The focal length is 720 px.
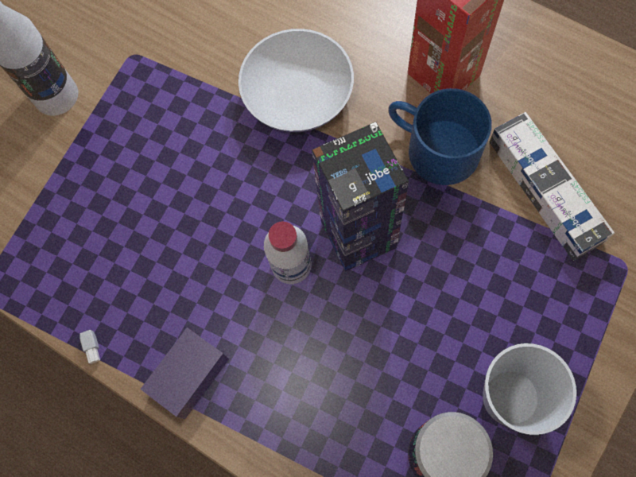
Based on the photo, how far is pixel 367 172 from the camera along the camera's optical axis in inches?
26.51

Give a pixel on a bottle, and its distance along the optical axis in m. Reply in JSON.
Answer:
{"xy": [288, 253], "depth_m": 0.771}

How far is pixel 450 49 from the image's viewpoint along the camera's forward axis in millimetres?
816

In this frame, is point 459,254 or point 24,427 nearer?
point 459,254

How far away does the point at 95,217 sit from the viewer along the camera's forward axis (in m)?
0.90

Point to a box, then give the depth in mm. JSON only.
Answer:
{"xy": [550, 186], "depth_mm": 842}

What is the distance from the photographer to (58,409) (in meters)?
1.65

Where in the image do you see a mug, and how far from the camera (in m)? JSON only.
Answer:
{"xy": [445, 133], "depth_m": 0.907}

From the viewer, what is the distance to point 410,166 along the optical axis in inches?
35.45

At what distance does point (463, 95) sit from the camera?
2.772 feet

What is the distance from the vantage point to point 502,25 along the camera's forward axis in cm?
95.8

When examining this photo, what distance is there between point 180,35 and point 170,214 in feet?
0.85

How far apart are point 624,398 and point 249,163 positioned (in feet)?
1.71

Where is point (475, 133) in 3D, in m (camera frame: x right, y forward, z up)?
(0.196, 0.893, 0.130)

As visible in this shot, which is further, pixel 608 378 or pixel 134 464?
pixel 134 464

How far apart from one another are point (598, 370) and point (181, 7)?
0.71 m

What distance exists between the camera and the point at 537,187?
33.17 inches

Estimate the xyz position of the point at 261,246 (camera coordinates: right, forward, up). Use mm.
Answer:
(-68, 877, -9)

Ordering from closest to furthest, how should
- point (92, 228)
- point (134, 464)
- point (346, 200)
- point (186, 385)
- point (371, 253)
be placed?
1. point (346, 200)
2. point (186, 385)
3. point (371, 253)
4. point (92, 228)
5. point (134, 464)

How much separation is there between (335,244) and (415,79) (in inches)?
10.23
